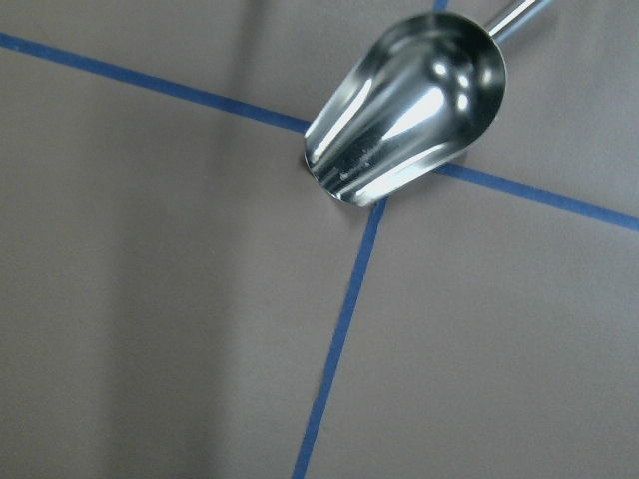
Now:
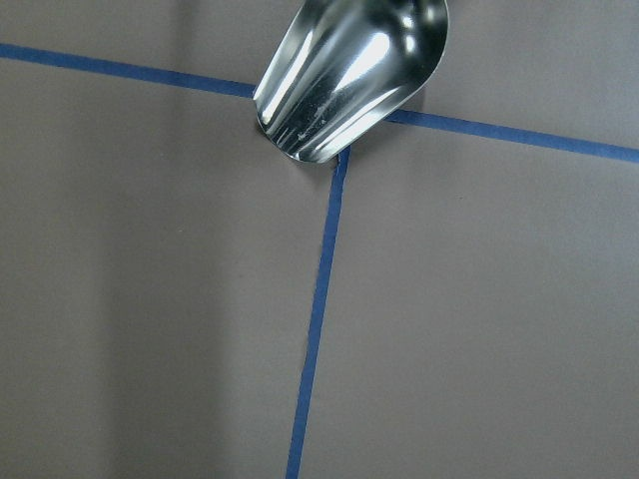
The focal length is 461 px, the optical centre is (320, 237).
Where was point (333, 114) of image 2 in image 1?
[379, 159]
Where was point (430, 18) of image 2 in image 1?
[487, 80]
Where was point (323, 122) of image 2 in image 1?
[368, 165]
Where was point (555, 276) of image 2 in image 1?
[571, 339]
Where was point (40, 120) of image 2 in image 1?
[91, 129]
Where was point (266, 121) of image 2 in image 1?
[314, 158]
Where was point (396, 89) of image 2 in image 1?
[445, 143]
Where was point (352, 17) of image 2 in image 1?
[411, 70]
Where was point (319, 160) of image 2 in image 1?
[361, 201]
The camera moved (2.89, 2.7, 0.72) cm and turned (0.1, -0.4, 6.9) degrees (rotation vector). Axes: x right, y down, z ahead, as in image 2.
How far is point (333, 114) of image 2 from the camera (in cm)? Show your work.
Same point in image 1: (379, 159)
Lens distortion: small
Corrected for the turn = (379, 159) rotated by (-0.1, 0.4, -6.9) degrees = (372, 153)
Shift in x = 372 − 333 = 39 px
Pixels from centre = 372 − 320 = 52 px
Depth = (focal length × move right − pixels from centre × move ahead) / shift = (461 × 2.89 − 52 × 0.72) / 39 = (1332.29 − 37.44) / 39 = 1294.85 / 39 = 33.2 cm
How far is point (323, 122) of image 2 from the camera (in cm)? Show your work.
Same point in image 1: (368, 165)
Lens distortion: small
Corrected for the turn = (368, 165) rotated by (-0.1, 0.4, -6.9) degrees = (362, 160)
Shift in x = 362 − 323 = 39 px
Pixels from centre = 362 − 320 = 42 px
Depth = (focal length × move right − pixels from centre × move ahead) / shift = (461 × 2.89 − 42 × 0.72) / 39 = (1332.29 − 30.24) / 39 = 1302.05 / 39 = 33.4 cm
